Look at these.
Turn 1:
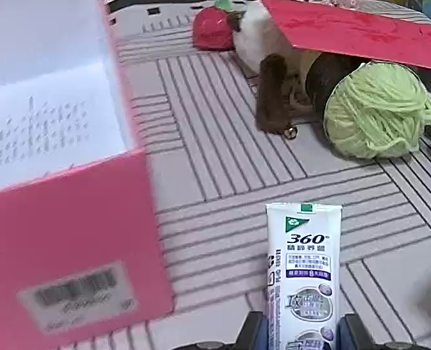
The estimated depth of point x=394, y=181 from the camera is 309 millimeters.
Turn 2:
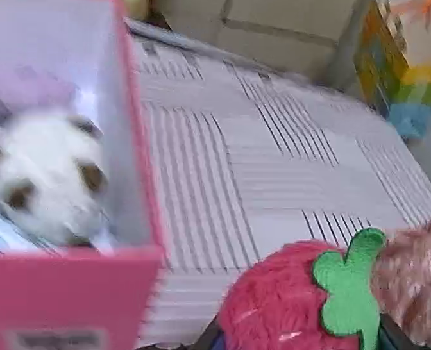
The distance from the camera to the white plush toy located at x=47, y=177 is 251 millimeters.
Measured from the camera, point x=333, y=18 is 1202 millimeters away.
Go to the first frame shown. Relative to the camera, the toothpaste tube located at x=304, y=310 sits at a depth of 151 millimeters.
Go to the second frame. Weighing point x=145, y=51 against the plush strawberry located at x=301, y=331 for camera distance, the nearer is the plush strawberry located at x=301, y=331.
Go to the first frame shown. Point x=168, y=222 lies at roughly 289 millimeters from the camera.
